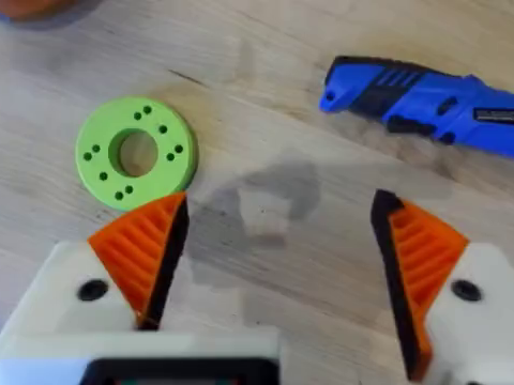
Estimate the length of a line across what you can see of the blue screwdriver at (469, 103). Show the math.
Physical size ~ 4.9 cm
Edges: (461, 143), (475, 76)
Apparent size = sqrt((475 - 461)**2 + (143 - 76)**2) = 68 px
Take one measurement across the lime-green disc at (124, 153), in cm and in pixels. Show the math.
Physical size ~ 9.0 cm
Edges: (78, 171), (189, 129)
Apparent size = sqrt((189 - 78)**2 + (171 - 129)**2) = 119 px
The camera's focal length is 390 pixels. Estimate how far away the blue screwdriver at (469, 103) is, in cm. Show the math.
Distance = focal length * physical size / apparent size = 390 * 4.9 / 68 = 28.1 cm
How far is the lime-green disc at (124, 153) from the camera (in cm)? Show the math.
Distance = focal length * physical size / apparent size = 390 * 9.0 / 119 = 29.5 cm
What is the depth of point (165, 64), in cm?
31.8
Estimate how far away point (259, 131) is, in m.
0.318
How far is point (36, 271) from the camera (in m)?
0.314
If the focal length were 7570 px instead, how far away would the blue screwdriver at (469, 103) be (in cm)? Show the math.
Distance = focal length * physical size / apparent size = 7570 * 4.9 / 68 = 545.5 cm
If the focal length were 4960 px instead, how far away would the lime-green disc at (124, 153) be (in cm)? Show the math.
Distance = focal length * physical size / apparent size = 4960 * 9.0 / 119 = 375.1 cm
